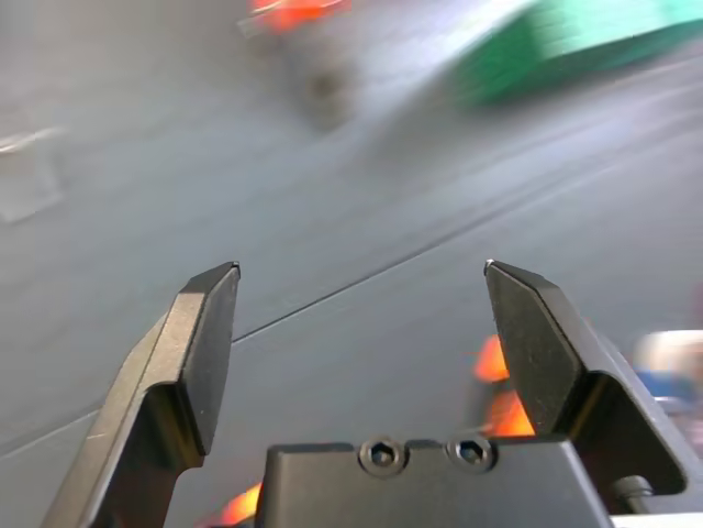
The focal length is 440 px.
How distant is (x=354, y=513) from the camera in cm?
5.4

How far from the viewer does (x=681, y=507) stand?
6.1cm

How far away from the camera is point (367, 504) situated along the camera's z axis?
0.180ft

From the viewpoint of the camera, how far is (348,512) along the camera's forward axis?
0.177 ft

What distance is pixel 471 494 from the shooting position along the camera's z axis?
0.055 m
